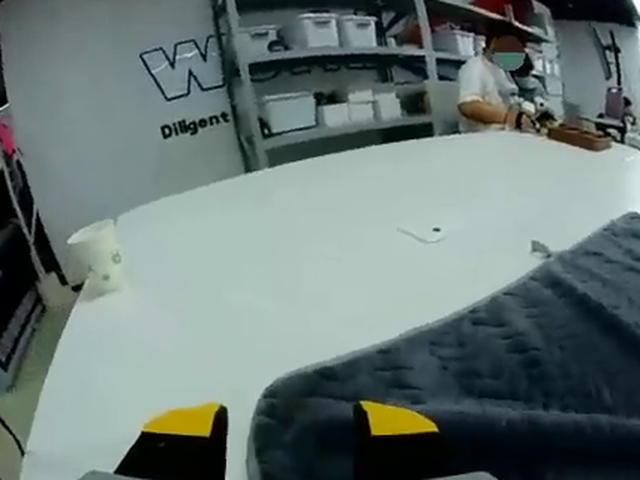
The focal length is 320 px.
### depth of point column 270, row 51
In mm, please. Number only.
1752

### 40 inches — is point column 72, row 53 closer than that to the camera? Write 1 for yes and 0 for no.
0

